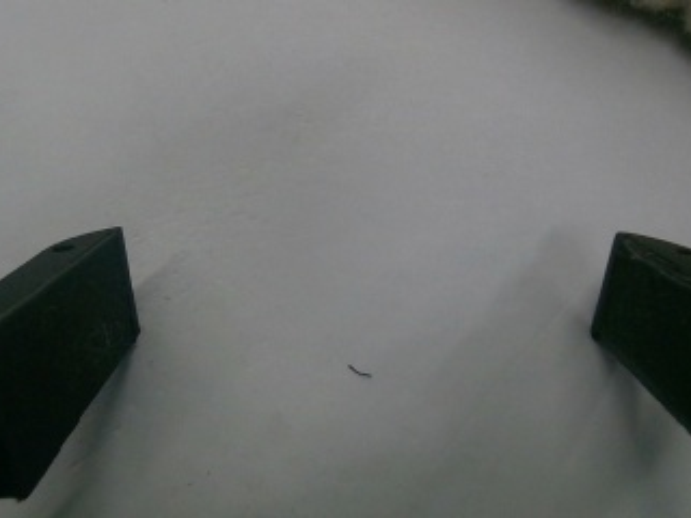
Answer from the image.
Depth to the spot at (363, 391), please.
=> Approximately 9.1 cm
What's the difference between how far the spot at (553, 268) is and how far the spot at (612, 305) is from the camera?
=> Approximately 2.2 cm
How far back from the lens is the spot at (143, 171)?
=> Approximately 10.9 cm
At what distance from the camera does the spot at (687, 292) appear?
=> Approximately 6.4 cm
Depth reading at the spot at (646, 285)?
=> Approximately 7.2 cm
In this picture, how far from the camera is the spot at (553, 83)?
=> Approximately 12.6 cm
